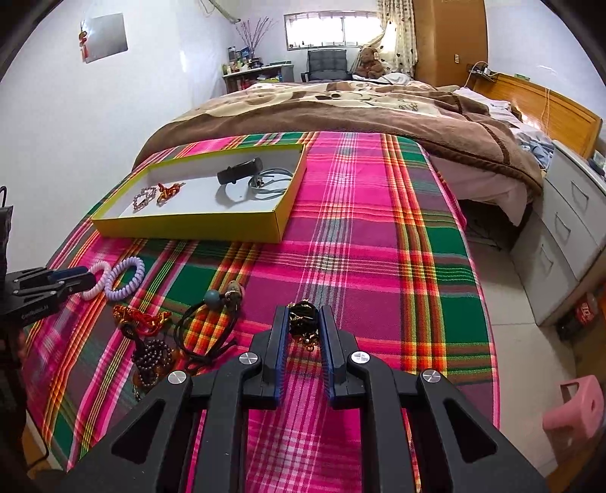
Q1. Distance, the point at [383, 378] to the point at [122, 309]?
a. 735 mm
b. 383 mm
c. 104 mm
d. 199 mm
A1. d

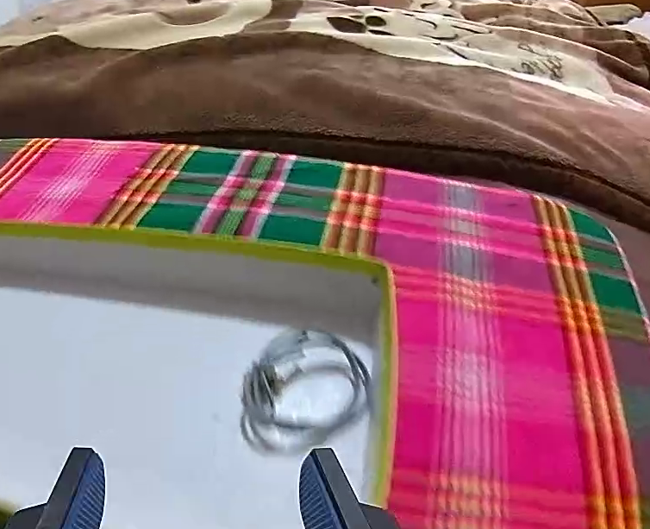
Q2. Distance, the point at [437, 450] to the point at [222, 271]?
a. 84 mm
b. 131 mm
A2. b

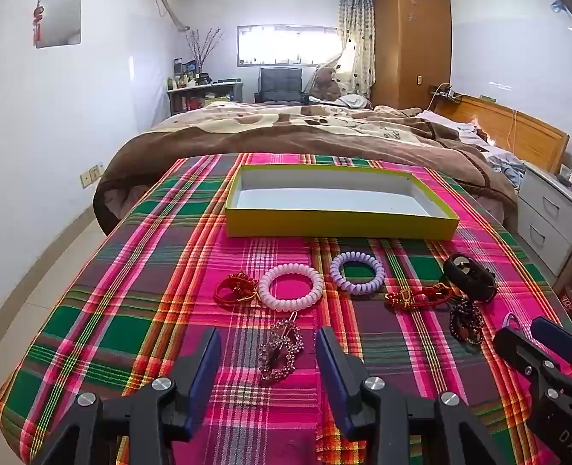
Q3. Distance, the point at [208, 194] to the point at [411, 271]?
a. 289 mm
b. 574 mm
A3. a

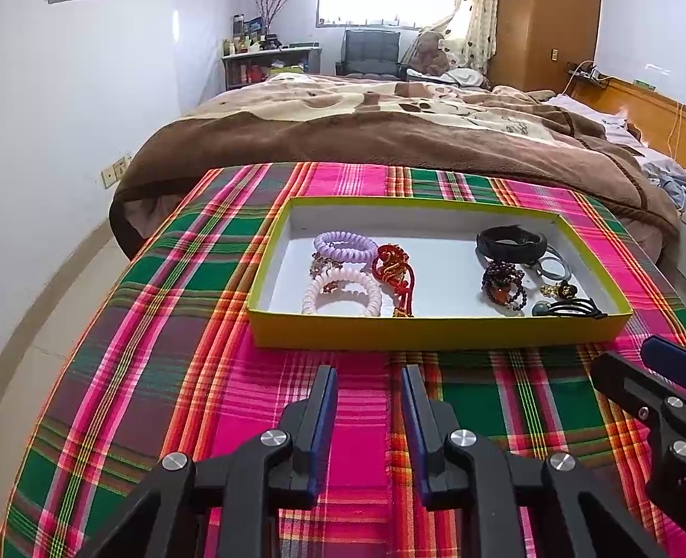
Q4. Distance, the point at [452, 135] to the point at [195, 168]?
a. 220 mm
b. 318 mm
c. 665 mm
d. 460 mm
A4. c

